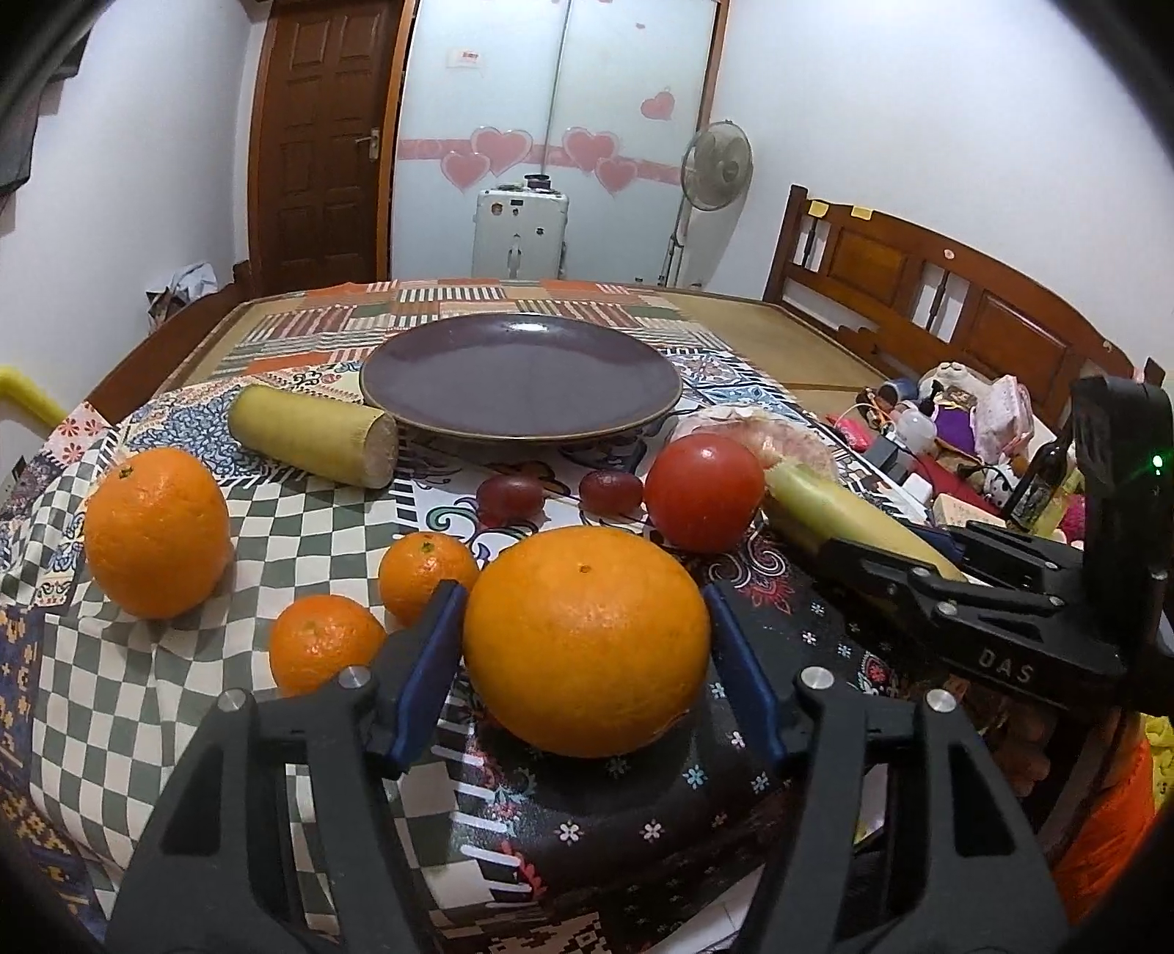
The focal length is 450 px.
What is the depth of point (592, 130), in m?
1.70
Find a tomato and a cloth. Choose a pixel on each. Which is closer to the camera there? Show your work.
Tomato: pixel (706, 485), depth ≈ 16.0 cm
Cloth: pixel (629, 849), depth ≈ 8.8 cm
Comparison: 8.8 < 16.0
Answer: cloth
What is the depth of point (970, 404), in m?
0.75
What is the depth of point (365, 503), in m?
0.18
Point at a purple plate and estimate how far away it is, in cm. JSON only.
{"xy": [503, 376], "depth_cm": 28.6}
